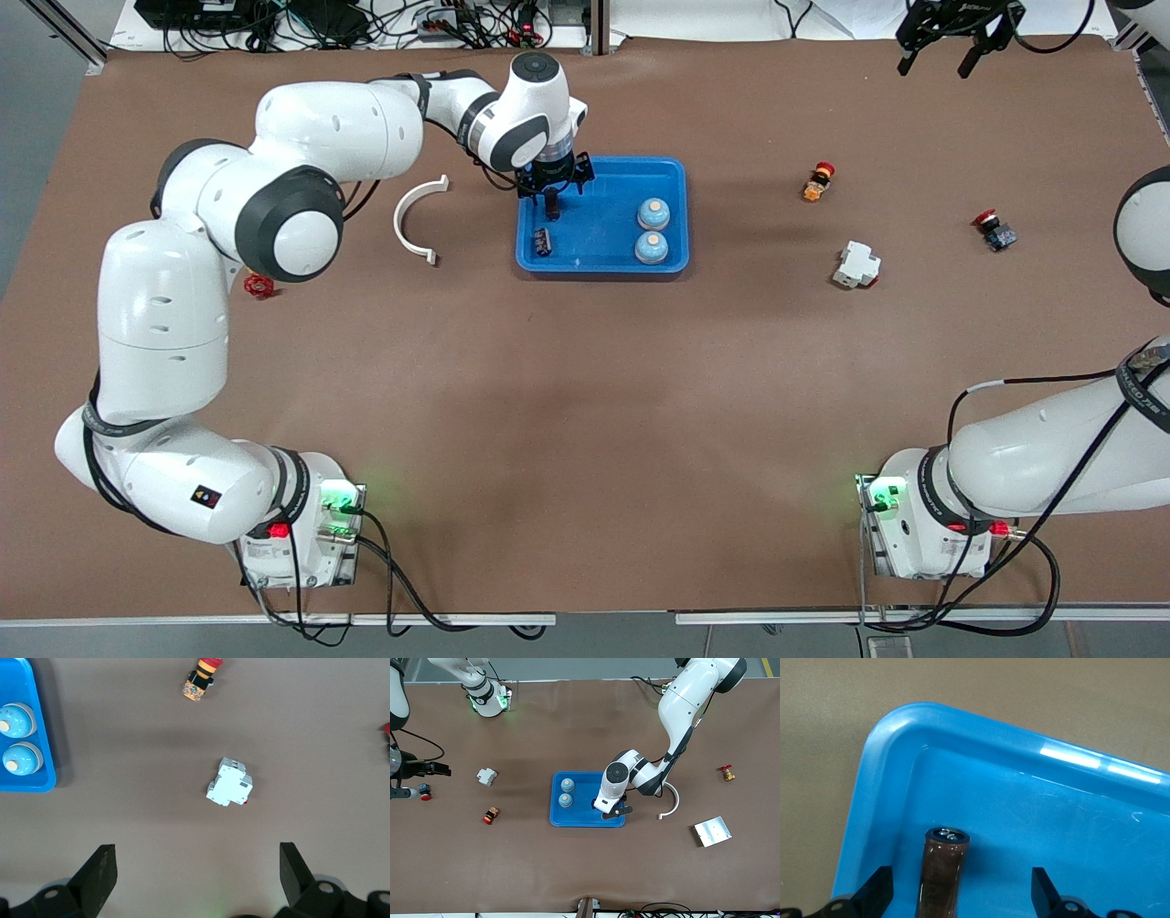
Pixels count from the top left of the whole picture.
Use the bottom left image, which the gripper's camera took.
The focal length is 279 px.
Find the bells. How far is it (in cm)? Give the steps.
Location: (14, 720)
Edges: (10, 703), (19, 738)
Apparent size = √((19 - 10)² + (738 - 703)²) = 36 px
True size ≈ 6.2 cm
Depth = focal length × true size / apparent size = 279 × 6.2 / 36 = 48.0 cm
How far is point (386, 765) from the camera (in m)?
0.498
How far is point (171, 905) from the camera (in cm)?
66.1
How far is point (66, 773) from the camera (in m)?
0.549
